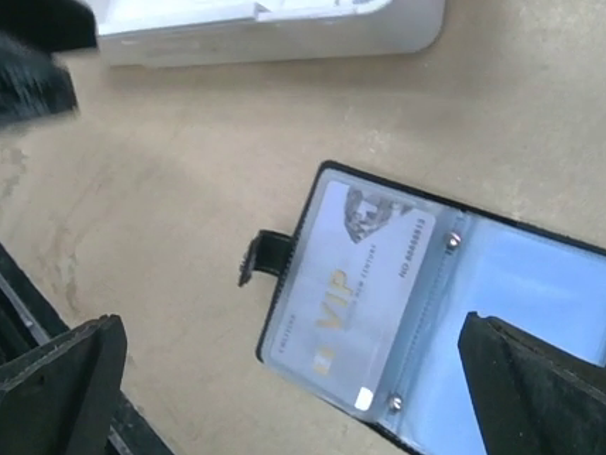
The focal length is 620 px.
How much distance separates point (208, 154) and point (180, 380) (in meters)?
0.126

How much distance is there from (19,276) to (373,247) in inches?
11.73

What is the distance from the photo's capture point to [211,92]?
0.355 meters

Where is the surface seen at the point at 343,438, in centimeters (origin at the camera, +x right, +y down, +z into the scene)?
(1.8, 9.4, 28.0)

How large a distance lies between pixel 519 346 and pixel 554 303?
0.125m

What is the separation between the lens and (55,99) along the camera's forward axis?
157mm

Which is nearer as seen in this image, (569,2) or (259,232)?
(569,2)

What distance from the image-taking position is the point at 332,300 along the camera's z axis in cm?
27.0

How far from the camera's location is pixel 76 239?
0.410 meters

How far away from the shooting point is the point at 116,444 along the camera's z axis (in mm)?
361

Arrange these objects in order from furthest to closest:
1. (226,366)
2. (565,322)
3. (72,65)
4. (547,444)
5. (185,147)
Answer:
(72,65), (185,147), (226,366), (565,322), (547,444)

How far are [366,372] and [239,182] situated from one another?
0.129 m

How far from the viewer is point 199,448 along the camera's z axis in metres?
0.326

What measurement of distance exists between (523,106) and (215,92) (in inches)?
6.97

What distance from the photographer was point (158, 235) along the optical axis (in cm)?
36.5

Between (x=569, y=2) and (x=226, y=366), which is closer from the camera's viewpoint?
(x=569, y=2)

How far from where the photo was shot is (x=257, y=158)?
328 mm

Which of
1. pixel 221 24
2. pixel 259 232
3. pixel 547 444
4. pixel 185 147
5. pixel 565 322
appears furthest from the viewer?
pixel 185 147

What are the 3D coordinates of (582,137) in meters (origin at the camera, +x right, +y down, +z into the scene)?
(0.109, -0.035, 0.236)

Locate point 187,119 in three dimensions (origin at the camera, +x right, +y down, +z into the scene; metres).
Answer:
(-0.069, -0.065, 0.363)

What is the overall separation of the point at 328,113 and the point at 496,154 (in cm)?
8.9

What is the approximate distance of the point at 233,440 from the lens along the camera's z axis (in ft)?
1.033

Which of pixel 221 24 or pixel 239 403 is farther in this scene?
pixel 239 403
